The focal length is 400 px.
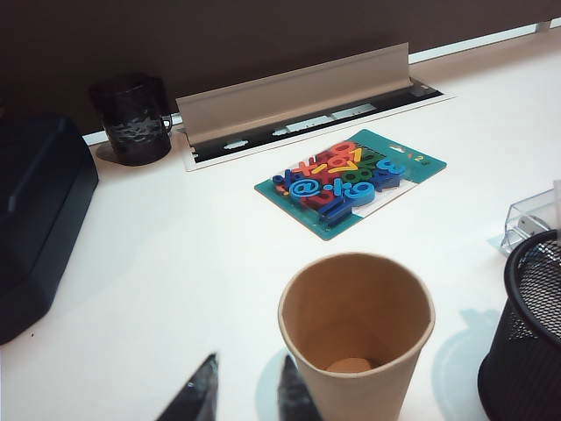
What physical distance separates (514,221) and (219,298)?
9.66 inches

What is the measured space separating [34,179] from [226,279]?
19.7 cm

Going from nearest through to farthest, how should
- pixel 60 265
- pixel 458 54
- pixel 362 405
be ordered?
pixel 362 405 → pixel 60 265 → pixel 458 54

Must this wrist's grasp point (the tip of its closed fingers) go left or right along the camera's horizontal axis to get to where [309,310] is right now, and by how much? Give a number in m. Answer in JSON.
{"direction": "right", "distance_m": 0.022}

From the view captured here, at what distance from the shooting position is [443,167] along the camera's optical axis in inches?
17.25

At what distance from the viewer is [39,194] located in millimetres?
362

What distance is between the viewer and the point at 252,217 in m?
0.412

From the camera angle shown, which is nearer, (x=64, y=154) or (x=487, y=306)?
(x=487, y=306)

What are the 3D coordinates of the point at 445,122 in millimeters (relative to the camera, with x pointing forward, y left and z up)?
(518, -205, 116)

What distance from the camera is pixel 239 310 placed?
1.048 ft

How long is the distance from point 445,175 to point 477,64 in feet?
1.123

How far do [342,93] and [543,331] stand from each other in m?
0.514

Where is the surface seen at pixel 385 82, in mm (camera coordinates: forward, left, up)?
(637, -155, 207)

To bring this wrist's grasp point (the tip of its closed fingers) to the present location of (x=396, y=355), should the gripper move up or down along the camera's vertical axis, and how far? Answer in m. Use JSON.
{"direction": "down", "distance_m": 0.049}

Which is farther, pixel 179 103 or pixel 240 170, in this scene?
pixel 179 103

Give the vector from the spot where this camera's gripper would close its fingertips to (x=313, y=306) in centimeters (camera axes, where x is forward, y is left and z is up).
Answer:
(13.5, -2.4, -1.7)

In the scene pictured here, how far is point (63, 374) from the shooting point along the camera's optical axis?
29.4 centimetres

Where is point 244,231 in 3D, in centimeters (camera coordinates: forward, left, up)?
(39.7, 4.3, -1.9)

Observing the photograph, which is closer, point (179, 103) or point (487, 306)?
point (487, 306)

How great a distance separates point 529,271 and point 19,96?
1.945 ft

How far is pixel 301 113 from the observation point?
1.964ft

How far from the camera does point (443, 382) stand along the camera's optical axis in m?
0.254

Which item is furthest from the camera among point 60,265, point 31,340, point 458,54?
point 458,54

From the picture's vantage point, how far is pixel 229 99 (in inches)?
22.70

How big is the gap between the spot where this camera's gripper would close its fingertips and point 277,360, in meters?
0.197

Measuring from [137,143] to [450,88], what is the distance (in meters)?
0.457

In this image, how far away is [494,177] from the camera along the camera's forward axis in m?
0.415
